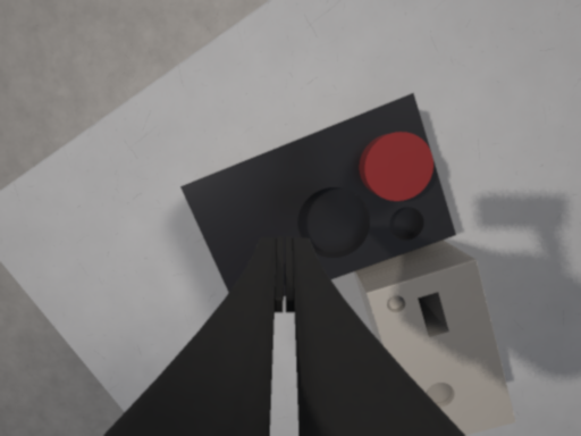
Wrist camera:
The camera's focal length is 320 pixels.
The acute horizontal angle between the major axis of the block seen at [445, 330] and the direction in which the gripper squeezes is 71 degrees.
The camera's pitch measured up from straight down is 11 degrees.
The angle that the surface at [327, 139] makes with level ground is 0 degrees.
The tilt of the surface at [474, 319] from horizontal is 0 degrees.
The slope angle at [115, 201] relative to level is 0 degrees.
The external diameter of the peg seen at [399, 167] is 0.04 m.
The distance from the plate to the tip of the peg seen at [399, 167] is 0.02 m.
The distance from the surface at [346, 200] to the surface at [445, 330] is 0.11 m.
